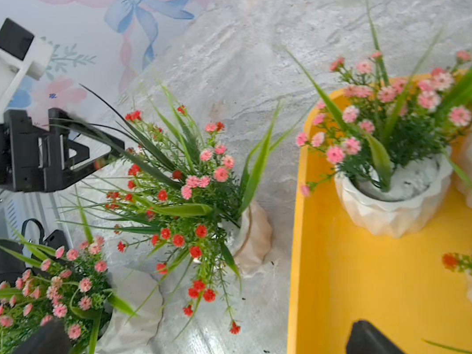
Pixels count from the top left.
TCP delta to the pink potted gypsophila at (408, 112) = Right: 129 millimetres / up: 30 millimetres / forward: 130 millimetres.
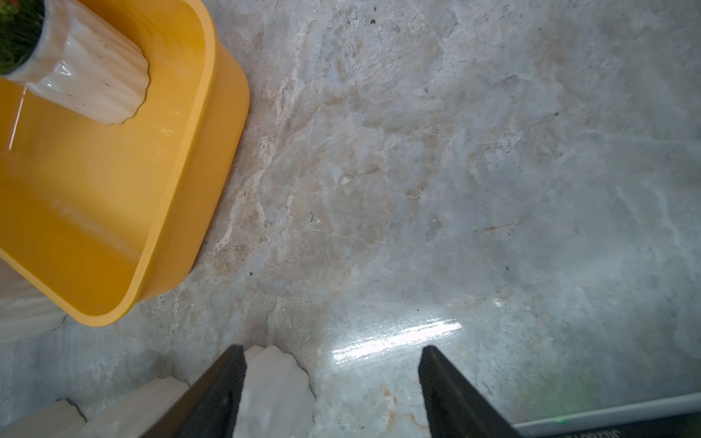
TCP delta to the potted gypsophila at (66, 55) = Left: 240 millimetres / up: 112 millimetres / forward: 191 millimetres.
